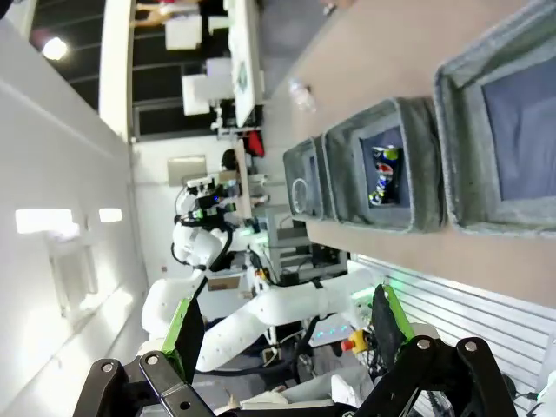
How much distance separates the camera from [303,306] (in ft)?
3.00

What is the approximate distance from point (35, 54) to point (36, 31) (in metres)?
4.65

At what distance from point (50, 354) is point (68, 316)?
1.653ft

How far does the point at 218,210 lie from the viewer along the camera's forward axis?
3.259 feet

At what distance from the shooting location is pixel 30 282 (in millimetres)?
1844

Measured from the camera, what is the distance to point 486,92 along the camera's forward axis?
1.105ft

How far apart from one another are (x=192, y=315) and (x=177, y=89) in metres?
6.19

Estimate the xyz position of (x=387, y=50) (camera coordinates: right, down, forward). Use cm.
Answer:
(21.8, -32.3, 53.8)

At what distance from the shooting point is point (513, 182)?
322mm

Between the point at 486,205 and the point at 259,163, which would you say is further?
the point at 259,163

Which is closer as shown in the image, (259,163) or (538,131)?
(538,131)

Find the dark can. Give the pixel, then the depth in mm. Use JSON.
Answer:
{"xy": [385, 174], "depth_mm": 563}

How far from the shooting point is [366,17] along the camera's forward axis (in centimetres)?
57.6

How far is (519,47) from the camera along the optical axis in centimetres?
24.3

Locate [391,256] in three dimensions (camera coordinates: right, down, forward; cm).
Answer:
(24.5, 8.7, 64.5)

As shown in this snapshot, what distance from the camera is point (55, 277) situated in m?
2.24

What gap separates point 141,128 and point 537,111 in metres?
6.02

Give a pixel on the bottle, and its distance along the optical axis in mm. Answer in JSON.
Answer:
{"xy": [301, 95], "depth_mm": 935}

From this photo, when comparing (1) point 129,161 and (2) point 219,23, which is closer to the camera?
(2) point 219,23
